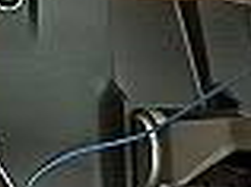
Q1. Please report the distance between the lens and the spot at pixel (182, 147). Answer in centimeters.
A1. 34.6 cm

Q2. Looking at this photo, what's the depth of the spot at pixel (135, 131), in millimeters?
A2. 394 mm

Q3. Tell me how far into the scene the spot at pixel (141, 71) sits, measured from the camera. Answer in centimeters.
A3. 52.1 cm

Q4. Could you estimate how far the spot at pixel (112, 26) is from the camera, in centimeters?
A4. 52.5 cm

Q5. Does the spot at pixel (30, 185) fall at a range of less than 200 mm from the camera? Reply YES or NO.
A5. NO

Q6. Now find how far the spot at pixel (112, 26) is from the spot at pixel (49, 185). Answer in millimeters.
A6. 298 mm

